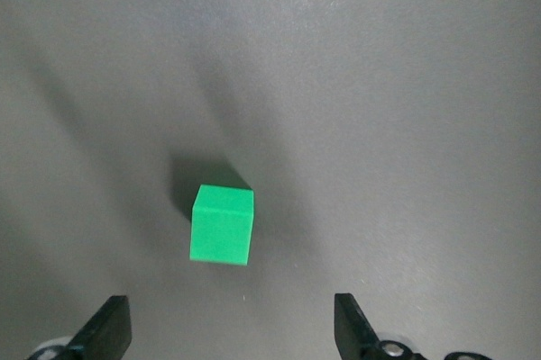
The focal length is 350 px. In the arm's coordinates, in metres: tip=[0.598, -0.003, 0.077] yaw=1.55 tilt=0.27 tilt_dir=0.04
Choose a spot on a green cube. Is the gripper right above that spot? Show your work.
Green cube: at (223, 223)
Spot straight below the gripper: (236, 261)
Gap right in the image ≈ -0.007 m
Gap up in the image ≈ 0.025 m
Image right, in the arm's axes = (cos(yaw), sin(yaw)) = (cos(1.55), sin(1.55)) = (0.021, 1.000)
Image up, in the arm's axes = (-sin(yaw), cos(yaw)) = (-1.000, 0.021)
Move = gap right × image right + gap up × image up = -0.007 × (0.021, 1.000) + 0.025 × (-1.000, 0.021) = (-0.025, -0.006) m
New position = tip + move = (0.598, -0.003) + (-0.025, -0.006) = (0.573, -0.009) m
Length of the move = √((-0.025)² + (-0.006)²) = 0.026 m
Lined up (within 0.02 m)? 0.026 ≥ 0.02, so no
